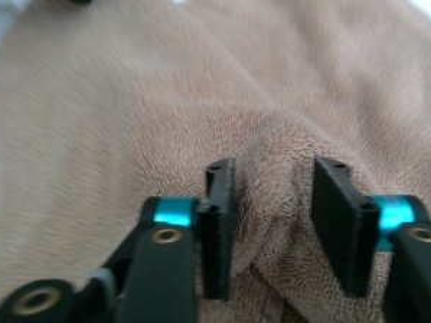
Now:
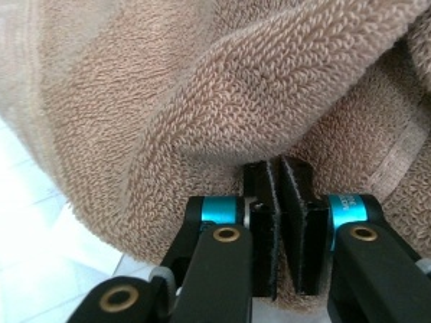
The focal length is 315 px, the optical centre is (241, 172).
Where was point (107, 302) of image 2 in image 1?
on the gripper
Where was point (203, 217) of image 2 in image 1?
on the gripper
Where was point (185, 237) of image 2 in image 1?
on the gripper
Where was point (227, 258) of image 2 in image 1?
on the gripper
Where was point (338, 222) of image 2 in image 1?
on the gripper
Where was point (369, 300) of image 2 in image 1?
on the gripper
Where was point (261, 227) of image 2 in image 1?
on the gripper
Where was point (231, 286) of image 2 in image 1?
on the gripper
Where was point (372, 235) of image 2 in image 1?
on the gripper
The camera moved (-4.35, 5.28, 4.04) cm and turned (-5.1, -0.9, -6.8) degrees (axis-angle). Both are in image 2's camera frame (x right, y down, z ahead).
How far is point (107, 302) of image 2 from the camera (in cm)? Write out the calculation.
In image 1: it moves with the camera, so can't triangulate
Estimated depth ≈ 5.5 cm
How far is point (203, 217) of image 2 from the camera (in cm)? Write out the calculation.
In image 1: it moves with the camera, so can't triangulate
Estimated depth ≈ 8.4 cm
